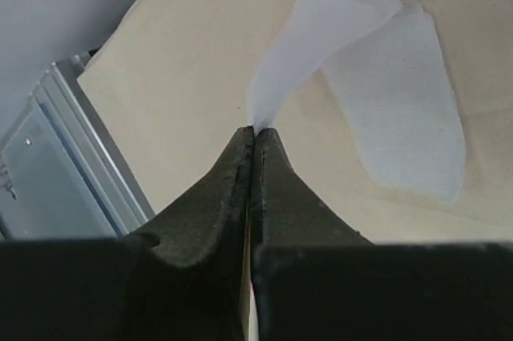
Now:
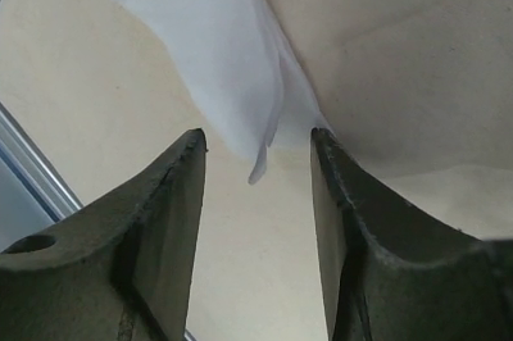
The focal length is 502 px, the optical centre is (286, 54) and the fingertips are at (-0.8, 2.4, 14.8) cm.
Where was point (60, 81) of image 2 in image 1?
[172, 93]
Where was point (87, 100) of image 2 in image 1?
[198, 114]
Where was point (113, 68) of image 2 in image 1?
[241, 90]
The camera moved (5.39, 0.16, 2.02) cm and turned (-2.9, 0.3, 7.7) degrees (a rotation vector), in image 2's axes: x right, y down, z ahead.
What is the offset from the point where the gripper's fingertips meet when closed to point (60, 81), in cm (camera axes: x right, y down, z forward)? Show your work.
In image 1: (172, 93)
Lens distortion: small
Corrected for the turn = (172, 93) rotated by (2.9, -0.3, -7.7) degrees = (174, 83)
Parallax in x = 174 - 60 = 114 px
Pixels from centre = 174 - 286 = -112 px
Depth = (focal length · move right - pixels from centre · move ahead) / parallax = (502 · 5.39 - (-112) · 2.02) / 114 = (2705.78 - (-226.24)) / 114 = 2932.02 / 114 = 25.7 cm
Right of the camera = (x - centre x) · depth / focal length = (60 - 286) · 25.7 / 502 = -11.6 cm
Down from the camera = (y - centre y) · depth / focal length = (81 - 54) · 25.7 / 502 = 1.4 cm
Offset = (right, down, depth) - fingertips = (-11.6, 1.4, 25.7) - (-0.8, 2.4, 14.8) = (-10.8, -1.0, 10.9) cm
Would the fingertips close on that exact spot? no
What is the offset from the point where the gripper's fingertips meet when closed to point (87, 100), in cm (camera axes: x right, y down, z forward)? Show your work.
In image 1: (198, 114)
Lens distortion: small
Corrected for the turn = (198, 114) rotated by (2.9, -0.3, -7.7) degrees = (203, 100)
Parallax in x = 203 - 87 = 116 px
Pixels from centre = 203 - 286 = -83 px
Depth = (focal length · move right - pixels from centre · move ahead) / parallax = (502 · 5.39 - (-83) · 2.02) / 116 = (2705.78 - (-167.66)) / 116 = 2873.44 / 116 = 24.8 cm
Right of the camera = (x - centre x) · depth / focal length = (87 - 286) · 24.8 / 502 = -9.8 cm
Down from the camera = (y - centre y) · depth / focal length = (100 - 54) · 24.8 / 502 = 2.3 cm
Offset = (right, down, depth) - fingertips = (-9.8, 2.3, 24.8) - (-0.8, 2.4, 14.8) = (-9.0, -0.1, 10.0) cm
Would the fingertips close on that exact spot? no
